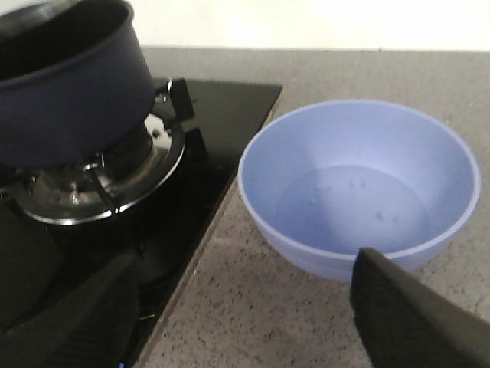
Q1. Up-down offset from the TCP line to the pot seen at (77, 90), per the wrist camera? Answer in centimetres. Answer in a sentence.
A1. Go 3.3cm up.

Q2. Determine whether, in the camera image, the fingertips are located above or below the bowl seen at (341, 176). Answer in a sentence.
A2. The fingertips appear below the bowl seen at (341, 176) in the camera image.

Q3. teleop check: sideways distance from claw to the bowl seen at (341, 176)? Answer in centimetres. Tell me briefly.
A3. Roughly 8.1cm to the right.

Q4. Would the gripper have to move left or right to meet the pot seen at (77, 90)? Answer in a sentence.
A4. For the pot seen at (77, 90), it's left.

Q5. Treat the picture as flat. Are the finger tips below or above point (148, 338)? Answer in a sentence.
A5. In the picture, the finger tips are above point (148, 338).

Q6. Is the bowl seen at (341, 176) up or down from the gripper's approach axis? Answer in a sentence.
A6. It's down in the gripper's frame.

